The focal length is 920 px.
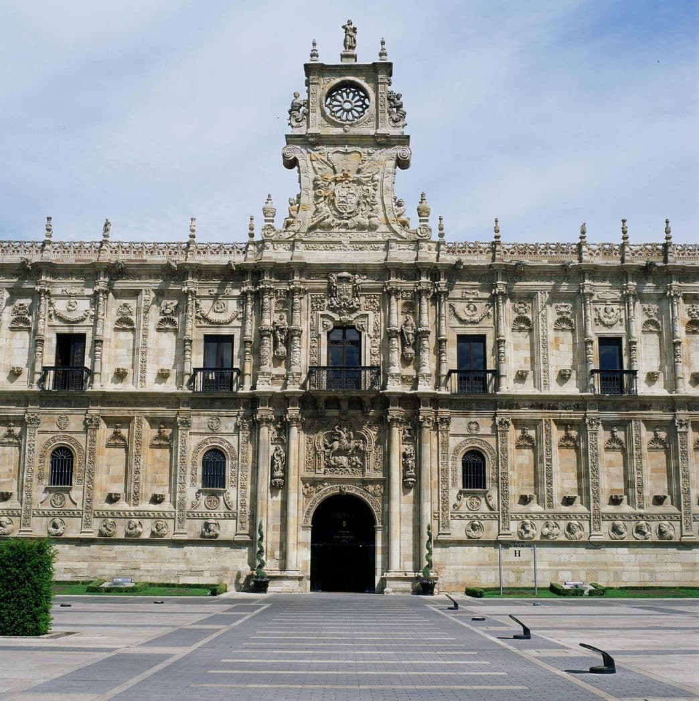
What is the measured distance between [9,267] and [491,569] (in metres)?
27.9

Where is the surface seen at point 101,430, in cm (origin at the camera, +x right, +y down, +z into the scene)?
(-1198, 386, 4434)

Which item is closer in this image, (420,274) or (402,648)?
(402,648)

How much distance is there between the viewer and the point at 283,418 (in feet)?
144

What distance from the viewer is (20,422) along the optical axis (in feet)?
147

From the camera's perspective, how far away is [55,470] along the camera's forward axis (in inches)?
1746

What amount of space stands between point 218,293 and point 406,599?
692 inches

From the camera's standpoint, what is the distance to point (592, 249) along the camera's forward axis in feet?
151

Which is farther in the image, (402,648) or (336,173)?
(336,173)

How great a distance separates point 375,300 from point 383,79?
38.7ft

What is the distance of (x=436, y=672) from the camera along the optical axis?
58.9 feet

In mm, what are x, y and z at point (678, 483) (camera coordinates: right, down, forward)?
(15770, 6369, 44000)

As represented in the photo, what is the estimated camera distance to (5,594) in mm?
22641

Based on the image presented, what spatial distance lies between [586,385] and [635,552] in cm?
820

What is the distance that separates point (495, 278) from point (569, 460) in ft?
31.4

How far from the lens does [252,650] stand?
20.8m

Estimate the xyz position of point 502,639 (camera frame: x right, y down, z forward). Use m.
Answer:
(3.83, 7.24, 23.00)

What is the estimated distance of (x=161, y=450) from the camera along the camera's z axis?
146 ft

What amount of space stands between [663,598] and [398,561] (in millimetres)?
11641

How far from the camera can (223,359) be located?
4550cm

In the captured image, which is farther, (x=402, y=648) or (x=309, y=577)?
(x=309, y=577)
